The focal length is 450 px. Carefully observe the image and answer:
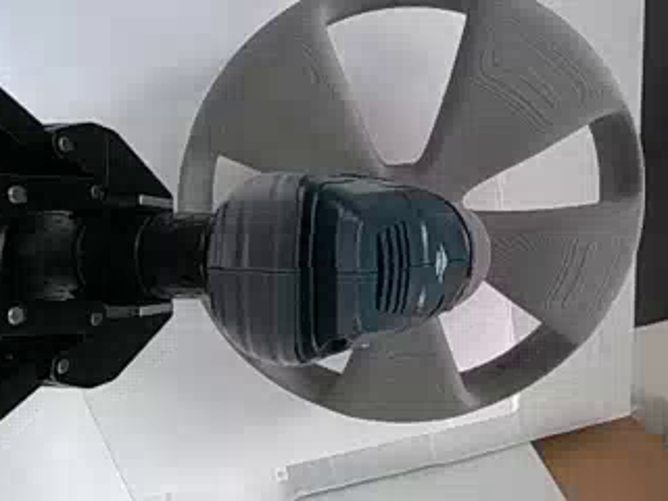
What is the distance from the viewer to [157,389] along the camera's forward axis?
40.8cm

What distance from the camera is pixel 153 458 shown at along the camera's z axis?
1.397 feet

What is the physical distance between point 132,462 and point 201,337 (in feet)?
0.476

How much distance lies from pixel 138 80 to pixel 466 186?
0.248 m

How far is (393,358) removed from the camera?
0.301 m

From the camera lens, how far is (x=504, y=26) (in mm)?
232

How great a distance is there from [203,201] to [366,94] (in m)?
0.153

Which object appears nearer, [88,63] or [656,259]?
[88,63]

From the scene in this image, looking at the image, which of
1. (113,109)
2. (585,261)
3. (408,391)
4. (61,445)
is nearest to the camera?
(585,261)

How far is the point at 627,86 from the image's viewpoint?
3.119 feet

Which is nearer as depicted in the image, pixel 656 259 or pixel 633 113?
pixel 633 113

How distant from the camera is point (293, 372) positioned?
324 mm

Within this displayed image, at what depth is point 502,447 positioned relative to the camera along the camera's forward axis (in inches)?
47.08

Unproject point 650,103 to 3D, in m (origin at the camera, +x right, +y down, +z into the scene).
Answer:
(0.723, -0.336, 0.995)

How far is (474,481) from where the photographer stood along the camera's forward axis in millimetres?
1135

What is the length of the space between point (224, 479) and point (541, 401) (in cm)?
99.4

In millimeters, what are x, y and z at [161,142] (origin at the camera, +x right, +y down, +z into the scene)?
(-131, -82, 350)

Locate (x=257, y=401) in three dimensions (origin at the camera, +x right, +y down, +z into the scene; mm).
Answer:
(-70, 140, 419)

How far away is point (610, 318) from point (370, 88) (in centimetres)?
106.6

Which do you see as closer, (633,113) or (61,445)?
(61,445)

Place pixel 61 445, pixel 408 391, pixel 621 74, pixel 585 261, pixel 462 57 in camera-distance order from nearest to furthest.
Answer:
pixel 462 57 < pixel 585 261 < pixel 408 391 < pixel 61 445 < pixel 621 74

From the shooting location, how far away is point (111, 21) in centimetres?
32.3

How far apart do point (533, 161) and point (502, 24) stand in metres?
0.820
